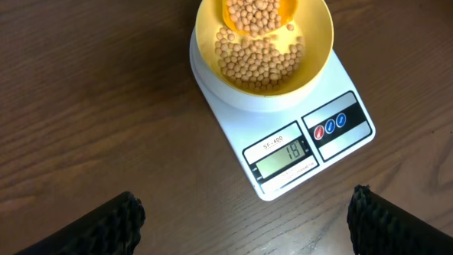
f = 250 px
Starting from the current fingertip position, how should the arm move in the gripper frame to reach the pale yellow bowl at (205, 32)?
36 millimetres left, then 43 millimetres up, then 162 millimetres forward
gripper to the display at (284, 157): go left or go right?
Right
How far must the end effector move forward until its tips are level with the display at (284, 157)?
147 millimetres
The white scale at (352, 125) closer than 500 millimetres to the fingertips?
Yes
